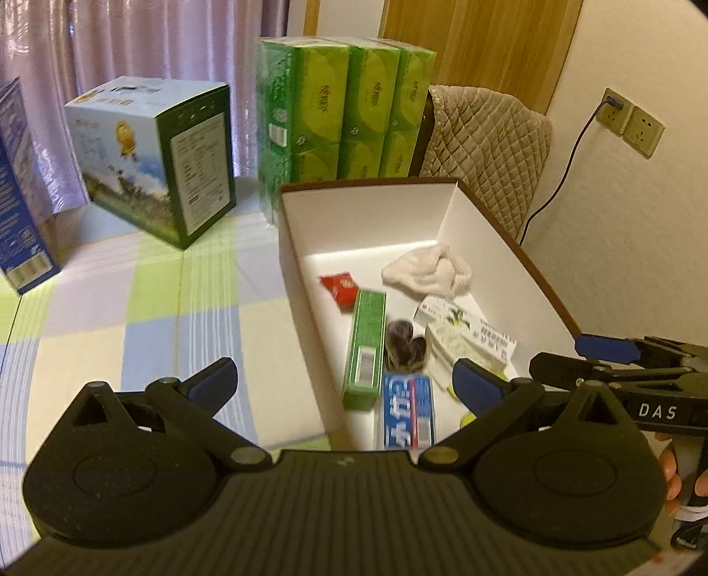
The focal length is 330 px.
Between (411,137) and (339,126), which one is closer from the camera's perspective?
(339,126)

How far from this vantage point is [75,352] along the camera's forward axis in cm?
29.6

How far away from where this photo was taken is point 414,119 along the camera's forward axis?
0.468 meters

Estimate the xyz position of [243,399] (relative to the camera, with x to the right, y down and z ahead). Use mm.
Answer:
(-104, 120, 309)

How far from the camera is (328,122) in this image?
1.233 ft

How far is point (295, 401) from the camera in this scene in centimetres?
31.8

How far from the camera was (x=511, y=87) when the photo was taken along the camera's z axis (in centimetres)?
58.2

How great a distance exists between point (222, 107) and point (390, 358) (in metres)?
0.366

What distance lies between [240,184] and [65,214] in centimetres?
35.9

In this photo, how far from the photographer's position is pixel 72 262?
379 mm

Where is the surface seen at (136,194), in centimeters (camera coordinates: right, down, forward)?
(-29.1, -12.1, 38.1)

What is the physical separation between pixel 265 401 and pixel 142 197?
12.33 inches

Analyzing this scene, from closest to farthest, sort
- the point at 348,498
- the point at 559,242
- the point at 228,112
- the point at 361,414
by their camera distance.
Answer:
the point at 348,498 < the point at 361,414 < the point at 228,112 < the point at 559,242

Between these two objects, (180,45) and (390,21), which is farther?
(180,45)

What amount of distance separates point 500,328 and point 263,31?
1238 millimetres

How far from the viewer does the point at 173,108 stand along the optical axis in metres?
0.292

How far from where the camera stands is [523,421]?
0.073 m
